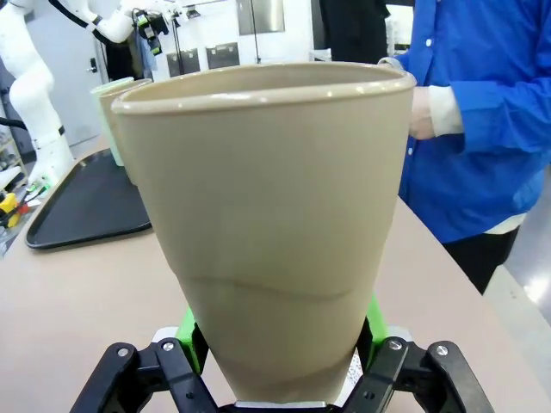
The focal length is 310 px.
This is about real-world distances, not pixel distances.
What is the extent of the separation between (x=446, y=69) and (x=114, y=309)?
1.879 ft

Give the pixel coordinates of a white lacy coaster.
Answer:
[354, 370]

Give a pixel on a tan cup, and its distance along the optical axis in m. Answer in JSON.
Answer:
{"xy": [275, 224], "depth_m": 0.061}

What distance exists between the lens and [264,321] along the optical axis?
80mm

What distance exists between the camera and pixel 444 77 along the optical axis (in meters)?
0.436

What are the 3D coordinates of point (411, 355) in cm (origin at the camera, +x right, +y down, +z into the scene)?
(4.3, 4.6, 8.8)

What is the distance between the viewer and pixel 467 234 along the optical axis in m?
0.492

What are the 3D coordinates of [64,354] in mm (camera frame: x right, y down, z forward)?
(-202, 130, 220)

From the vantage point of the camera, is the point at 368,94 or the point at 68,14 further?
the point at 68,14

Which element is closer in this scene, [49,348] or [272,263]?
[272,263]

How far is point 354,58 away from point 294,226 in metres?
2.231

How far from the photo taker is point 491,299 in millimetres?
1308

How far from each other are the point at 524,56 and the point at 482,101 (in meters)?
0.129

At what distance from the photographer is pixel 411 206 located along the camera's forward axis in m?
0.556

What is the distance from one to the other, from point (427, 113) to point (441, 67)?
0.386ft

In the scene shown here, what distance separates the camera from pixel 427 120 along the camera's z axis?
16.07 inches

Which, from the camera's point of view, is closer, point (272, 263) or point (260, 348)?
point (272, 263)

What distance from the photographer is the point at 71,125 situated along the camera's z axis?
3.542 metres

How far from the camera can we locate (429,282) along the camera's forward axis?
260 mm
